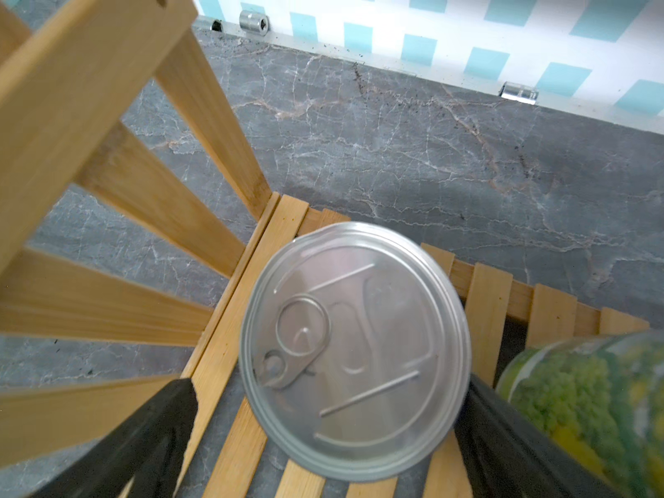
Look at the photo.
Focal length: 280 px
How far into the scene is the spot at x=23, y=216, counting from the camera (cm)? about 6.2cm
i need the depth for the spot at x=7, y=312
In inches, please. about 2.7in
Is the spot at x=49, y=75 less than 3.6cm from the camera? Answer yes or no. no
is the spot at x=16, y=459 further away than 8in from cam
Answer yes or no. no
